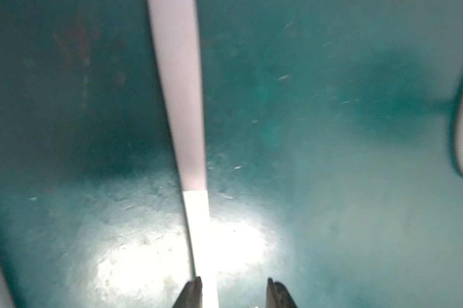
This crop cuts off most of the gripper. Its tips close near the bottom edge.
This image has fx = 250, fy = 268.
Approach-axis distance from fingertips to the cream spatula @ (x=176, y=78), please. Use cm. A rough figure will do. 6
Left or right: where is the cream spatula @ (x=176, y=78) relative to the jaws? left
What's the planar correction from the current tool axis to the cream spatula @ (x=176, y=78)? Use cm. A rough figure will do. left 3 / up 7
